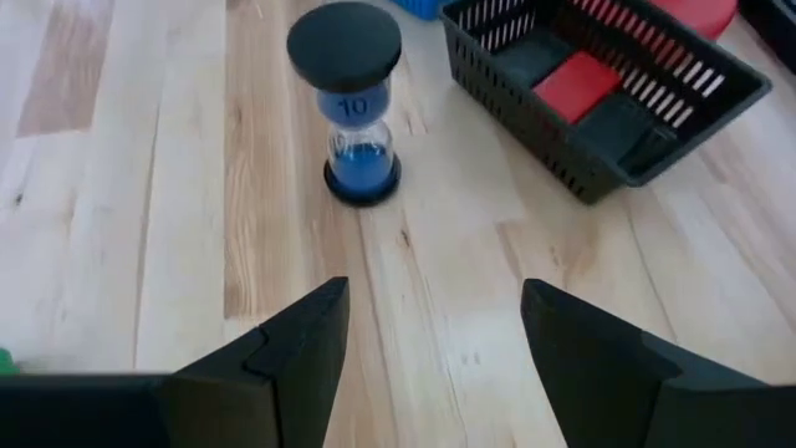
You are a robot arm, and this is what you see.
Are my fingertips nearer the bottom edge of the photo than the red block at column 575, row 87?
Yes.

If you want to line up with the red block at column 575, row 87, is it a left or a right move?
Right.

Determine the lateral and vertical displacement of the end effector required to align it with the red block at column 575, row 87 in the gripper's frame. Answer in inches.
4.0 inches right / 1.9 inches up.

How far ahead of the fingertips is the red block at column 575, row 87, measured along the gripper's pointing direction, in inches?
About 7.0 inches.

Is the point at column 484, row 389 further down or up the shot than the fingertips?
Down.

